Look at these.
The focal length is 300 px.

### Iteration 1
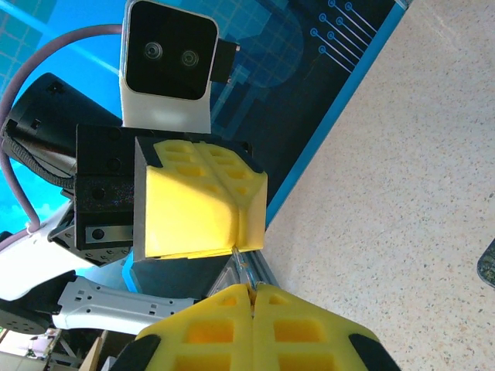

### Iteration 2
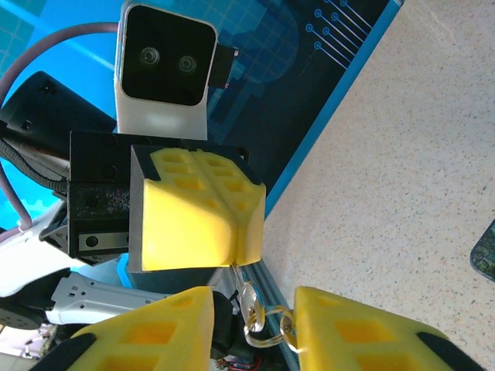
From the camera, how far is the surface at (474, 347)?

Looks like 276 mm.

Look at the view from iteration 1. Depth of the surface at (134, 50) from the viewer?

147 mm, roughly.

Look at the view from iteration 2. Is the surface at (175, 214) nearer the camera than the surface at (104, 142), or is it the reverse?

The surface at (175, 214).

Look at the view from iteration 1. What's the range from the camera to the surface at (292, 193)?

704 mm from the camera.

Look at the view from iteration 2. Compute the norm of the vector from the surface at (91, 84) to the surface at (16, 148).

approx 479 mm

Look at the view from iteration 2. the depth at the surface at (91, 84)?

Estimated at 603 mm.

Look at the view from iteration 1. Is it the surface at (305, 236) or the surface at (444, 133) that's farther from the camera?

The surface at (305, 236), I'd say.

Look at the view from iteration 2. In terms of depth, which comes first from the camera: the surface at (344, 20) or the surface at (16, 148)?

The surface at (16, 148) is closer to the camera.

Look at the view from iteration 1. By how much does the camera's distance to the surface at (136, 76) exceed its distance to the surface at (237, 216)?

56 mm.

